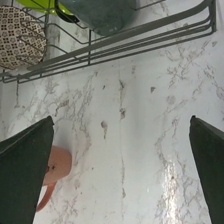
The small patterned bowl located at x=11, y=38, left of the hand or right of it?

left

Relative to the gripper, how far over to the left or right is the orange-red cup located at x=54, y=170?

left 97 millimetres

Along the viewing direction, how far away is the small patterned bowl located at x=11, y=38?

approx. 451 millimetres

